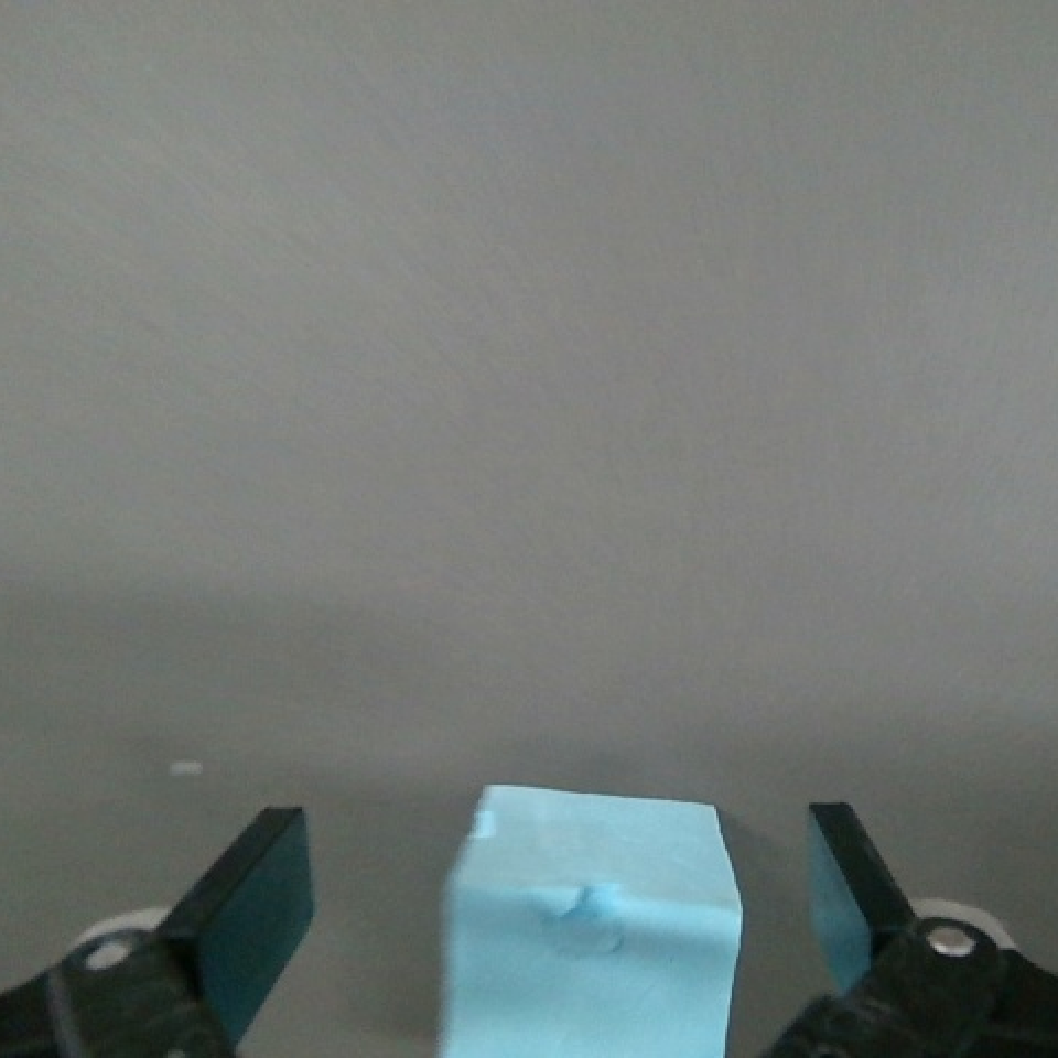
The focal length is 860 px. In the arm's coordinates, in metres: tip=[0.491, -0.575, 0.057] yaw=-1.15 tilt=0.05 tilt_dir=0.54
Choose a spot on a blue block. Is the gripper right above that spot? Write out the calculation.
Blue block: at (589, 929)
Spot straight below the gripper: (580, 753)
Error right in the image ≈ 0.005 m
Error up in the image ≈ -0.024 m
Image right, in the arm's axes = (cos(yaw), sin(yaw)) = (cos(-1.15), sin(-1.15)) = (0.408, -0.913)
Image up, in the arm's axes = (-sin(yaw), cos(yaw)) = (0.913, 0.408)
Move = error right * image right + error up * image up = 0.005 * (0.408, -0.913) + (-0.024) * (0.913, 0.408) = (-0.020, -0.014) m
New position = tip + move = (0.491, -0.575) + (-0.020, -0.014) = (0.471, -0.589) m
Distance to move = sqrt((-0.020)^2 + (-0.014)^2) = 0.024 m
Lined up (within 0.02 m)? 0.024 >= 0.02, so no
